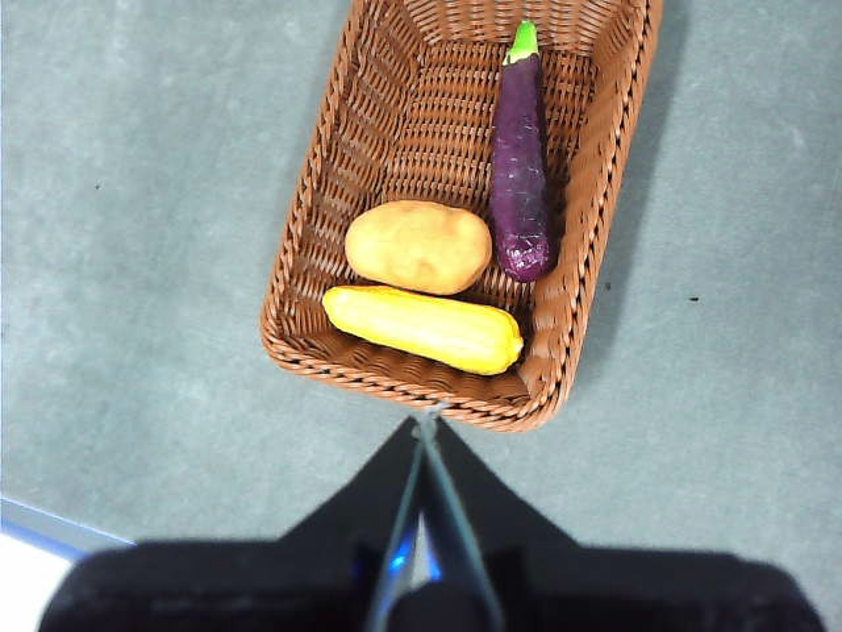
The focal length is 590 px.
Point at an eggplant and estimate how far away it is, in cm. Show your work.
Position in the image: (521, 165)
Edges: (510, 48), (524, 281)
Span in pixels = sqrt((524 - 510)**2 + (281 - 48)**2) = 233 px
Real span ~ 15.5 cm
Depth = focal length * real span / span in pixels = 590 * 15.5 / 233 = 39.2 cm
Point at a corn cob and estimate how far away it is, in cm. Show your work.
Position in the image: (422, 328)
Edges: (326, 309), (522, 347)
Span in pixels = sqrt((522 - 326)**2 + (347 - 309)**2) = 200 px
Real span ~ 12.6 cm
Depth = focal length * real span / span in pixels = 590 * 12.6 / 200 = 37.2 cm
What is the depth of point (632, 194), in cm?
39.7
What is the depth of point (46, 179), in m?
0.49
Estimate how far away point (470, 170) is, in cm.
41.3
